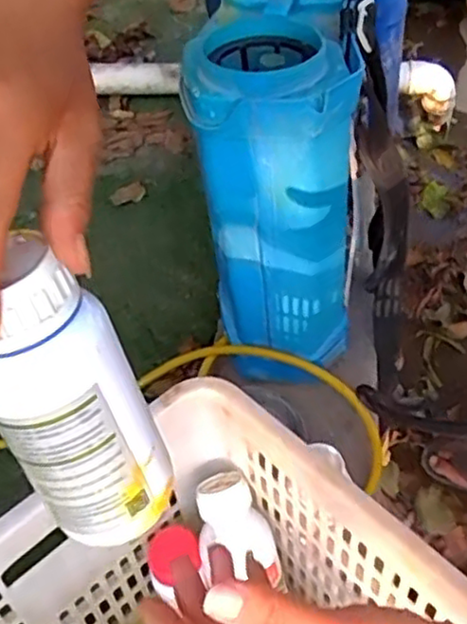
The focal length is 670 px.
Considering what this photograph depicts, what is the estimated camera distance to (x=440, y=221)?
1.815 meters

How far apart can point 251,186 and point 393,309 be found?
0.358 m

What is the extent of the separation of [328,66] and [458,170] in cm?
147.0

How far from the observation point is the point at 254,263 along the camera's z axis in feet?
2.623

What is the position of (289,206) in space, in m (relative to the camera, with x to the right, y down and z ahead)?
(0.061, -0.115, 0.718)

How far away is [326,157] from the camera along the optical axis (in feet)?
2.257

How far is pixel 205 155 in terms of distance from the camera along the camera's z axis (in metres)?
0.700

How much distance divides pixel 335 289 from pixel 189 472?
308 mm

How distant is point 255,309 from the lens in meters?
0.861

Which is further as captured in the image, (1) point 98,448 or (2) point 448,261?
(2) point 448,261

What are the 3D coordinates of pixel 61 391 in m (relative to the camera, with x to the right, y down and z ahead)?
(-0.069, 0.031, 0.281)

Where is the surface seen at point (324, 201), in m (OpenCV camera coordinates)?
(0.101, -0.122, 0.726)

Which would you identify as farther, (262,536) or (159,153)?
(159,153)

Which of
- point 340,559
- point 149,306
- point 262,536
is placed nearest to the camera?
point 340,559

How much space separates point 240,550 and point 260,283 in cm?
31.1

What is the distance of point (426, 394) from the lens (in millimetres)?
1433

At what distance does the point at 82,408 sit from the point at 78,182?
93 millimetres

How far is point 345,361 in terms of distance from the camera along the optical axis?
969 mm

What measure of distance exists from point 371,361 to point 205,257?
376 mm

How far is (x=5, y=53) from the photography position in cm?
25.4

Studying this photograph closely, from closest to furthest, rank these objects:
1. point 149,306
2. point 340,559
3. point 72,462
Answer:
point 72,462 → point 340,559 → point 149,306

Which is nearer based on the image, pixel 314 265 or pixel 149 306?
pixel 314 265

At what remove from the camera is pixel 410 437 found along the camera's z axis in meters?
1.354
